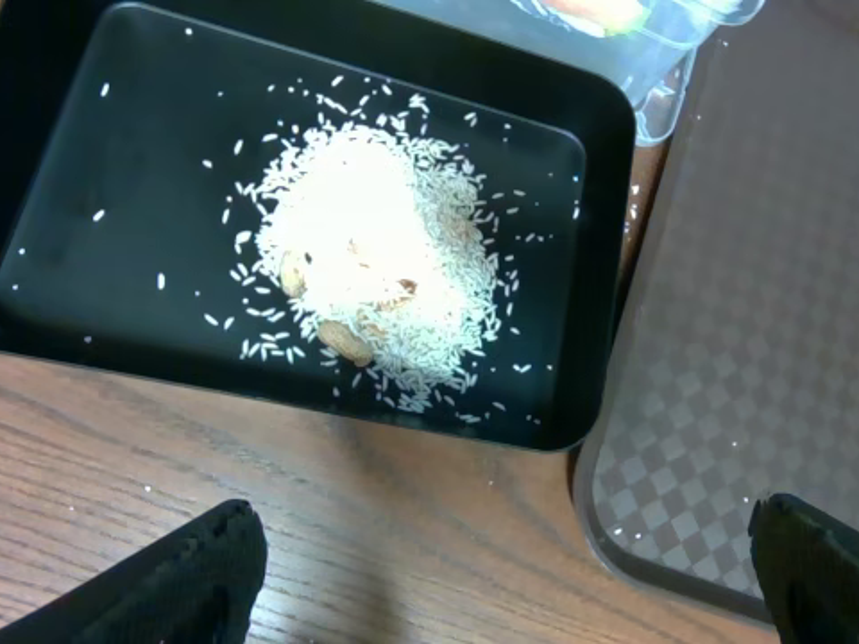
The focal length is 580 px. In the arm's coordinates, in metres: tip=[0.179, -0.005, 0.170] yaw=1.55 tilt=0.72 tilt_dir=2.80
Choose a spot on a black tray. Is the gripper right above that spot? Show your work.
Black tray: at (56, 151)
Going straight down, the gripper lands at: (395, 478)
Offset right in the image: about -0.158 m
Offset up in the image: about 0.141 m
Image right, in the arm's axes = (cos(yaw), sin(yaw)) = (cos(1.55), sin(1.55)) = (0.021, 1.000)
Image up, in the arm's axes = (-sin(yaw), cos(yaw)) = (-1.000, 0.021)
Move = offset right * image right + offset up * image up = -0.158 * (0.021, 1.000) + 0.141 * (-1.000, 0.021) = (-0.144, -0.155) m
New position = tip + move = (0.179, -0.005) + (-0.144, -0.155) = (0.035, -0.160) m
Length of the move = sqrt((-0.144)^2 + (-0.155)^2) = 0.212 m
Lined up (within 0.02 m)? 0.212 >= 0.02, so no
